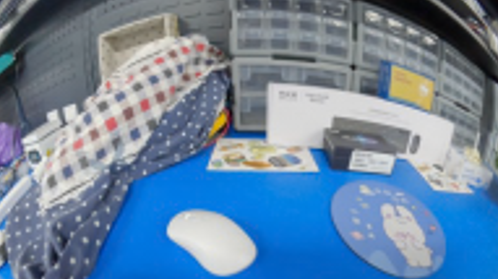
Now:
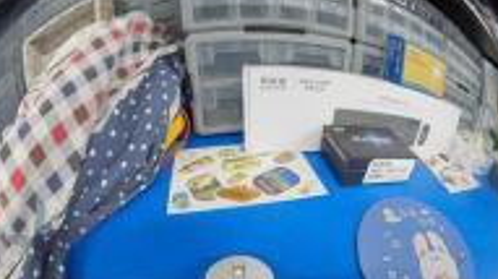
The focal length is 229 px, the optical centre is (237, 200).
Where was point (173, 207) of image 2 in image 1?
[211, 165]
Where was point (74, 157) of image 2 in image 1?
[151, 122]
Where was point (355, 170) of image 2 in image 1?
[341, 157]
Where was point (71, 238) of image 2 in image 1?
[135, 175]
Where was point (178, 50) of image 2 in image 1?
[226, 68]
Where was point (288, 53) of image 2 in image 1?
[302, 75]
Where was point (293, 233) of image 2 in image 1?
[287, 187]
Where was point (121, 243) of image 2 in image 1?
[172, 181]
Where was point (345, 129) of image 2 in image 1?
[340, 131]
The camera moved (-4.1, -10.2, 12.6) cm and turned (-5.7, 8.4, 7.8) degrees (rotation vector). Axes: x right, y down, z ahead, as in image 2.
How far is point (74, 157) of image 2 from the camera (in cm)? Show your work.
In image 1: (151, 122)
Lens distortion: too large to triangulate
Depth by eye ≈ 20.8 cm
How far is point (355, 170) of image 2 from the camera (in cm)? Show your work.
In image 1: (341, 157)
Lens distortion: too large to triangulate
Depth by eye ≈ 28.2 cm
